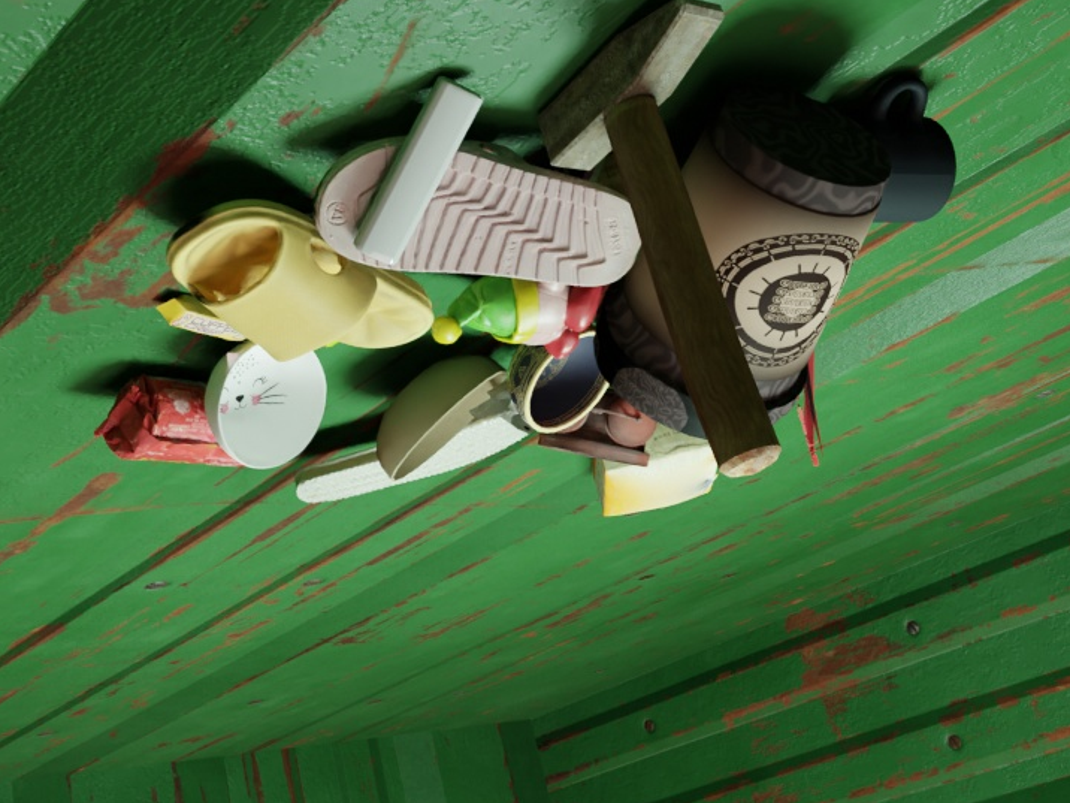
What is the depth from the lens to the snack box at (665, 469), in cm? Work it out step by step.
Edges: (597, 487), (711, 453)
Real size across the view ≈ 14.6 cm
Size in pixels = sqrt((711 - 597)^2 + (487 - 453)^2) = 119 px
Focal length ≈ 1370 px
Depth = focal length * real size / size in pixels = 1370 * 14.6 / 119 = 168.1 cm
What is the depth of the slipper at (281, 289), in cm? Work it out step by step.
Edges: (170, 245), (426, 333)
Real size across the view ≈ 19.7 cm
Size in pixels = sqrt((426 - 170)^2 + (333 - 245)^2) = 271 px
Depth = focal length * real size / size in pixels = 1370 * 19.7 / 271 = 99.6 cm
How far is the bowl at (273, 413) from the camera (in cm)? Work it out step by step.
Edges: (258, 345), (258, 469)
Real size across the view ≈ 10.7 cm
Size in pixels = 469 - 345 = 124 px
Depth = focal length * real size / size in pixels = 1370 * 10.7 / 124 = 118.2 cm
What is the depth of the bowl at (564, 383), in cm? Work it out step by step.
Edges: (511, 401), (608, 381)
Real size across the view ≈ 9.4 cm
Size in pixels = sqrt((608 - 511)^2 + (401 - 381)^2) = 99 px
Depth = focal length * real size / size in pixels = 1370 * 9.4 / 99 = 130.1 cm
